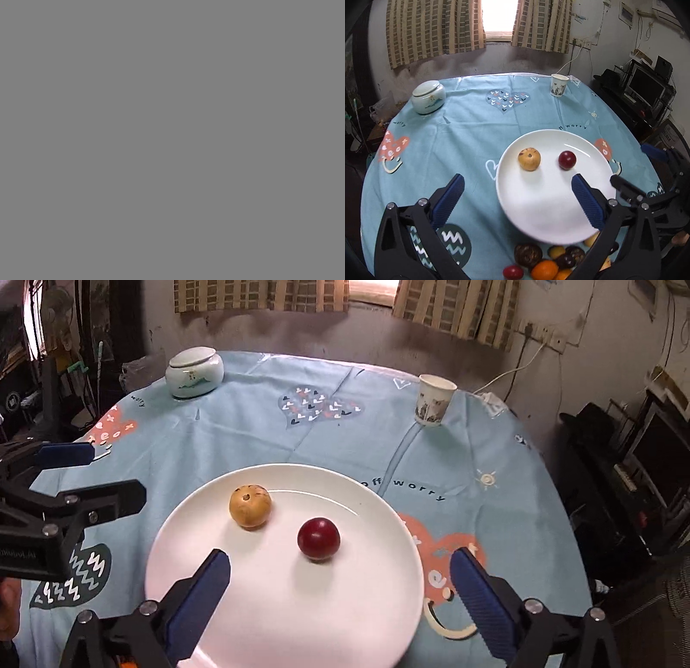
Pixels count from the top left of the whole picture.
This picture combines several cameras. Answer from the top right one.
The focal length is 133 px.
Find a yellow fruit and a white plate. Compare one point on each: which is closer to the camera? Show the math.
Yellow fruit: at (529, 158), depth ≈ 25.3 cm
White plate: at (539, 215), depth ≈ 20.5 cm
Depths: 20.5 < 25.3
Closer: white plate
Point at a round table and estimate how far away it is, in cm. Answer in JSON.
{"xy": [466, 137], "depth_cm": 32.3}
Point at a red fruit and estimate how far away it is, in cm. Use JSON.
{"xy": [567, 160], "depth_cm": 25.3}
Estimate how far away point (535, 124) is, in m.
0.381
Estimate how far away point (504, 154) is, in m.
0.258
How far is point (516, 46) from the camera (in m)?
0.800
